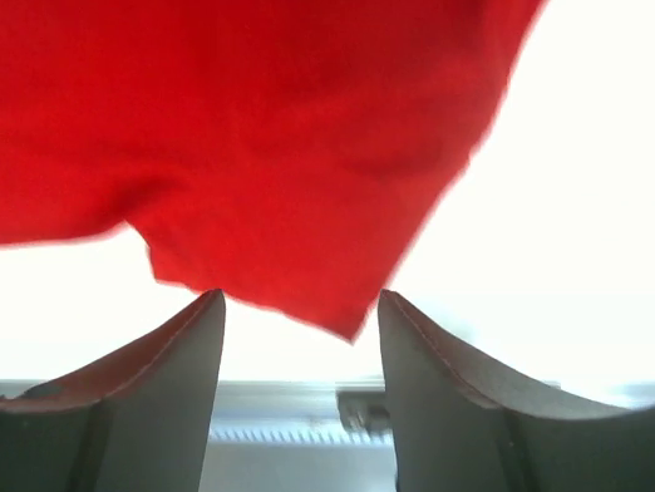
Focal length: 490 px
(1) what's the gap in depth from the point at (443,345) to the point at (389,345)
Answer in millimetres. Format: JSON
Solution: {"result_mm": 32}
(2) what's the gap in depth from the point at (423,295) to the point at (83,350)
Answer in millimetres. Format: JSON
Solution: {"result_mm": 90}
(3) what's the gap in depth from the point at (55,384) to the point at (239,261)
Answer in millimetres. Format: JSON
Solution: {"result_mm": 265}
